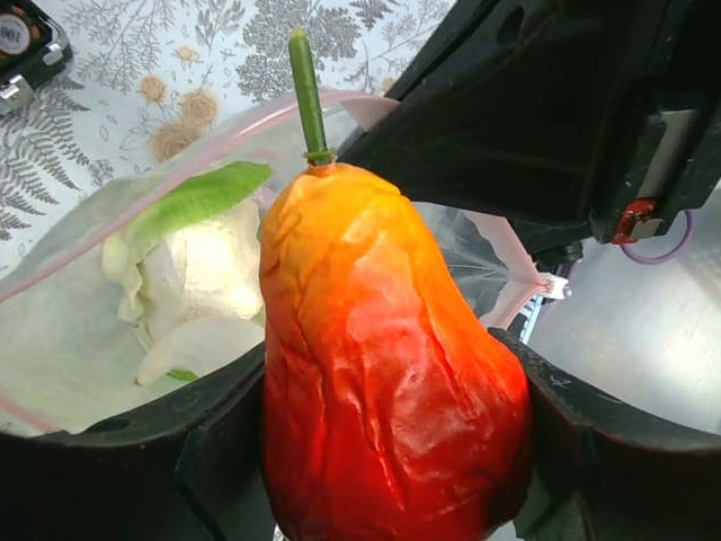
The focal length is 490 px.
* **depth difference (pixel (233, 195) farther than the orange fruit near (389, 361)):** 156 mm
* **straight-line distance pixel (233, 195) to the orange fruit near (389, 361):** 177 mm
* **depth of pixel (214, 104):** 438 mm
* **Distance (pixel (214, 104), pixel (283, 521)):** 414 mm
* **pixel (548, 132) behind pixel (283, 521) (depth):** 30 mm
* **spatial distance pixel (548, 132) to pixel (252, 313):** 184 mm
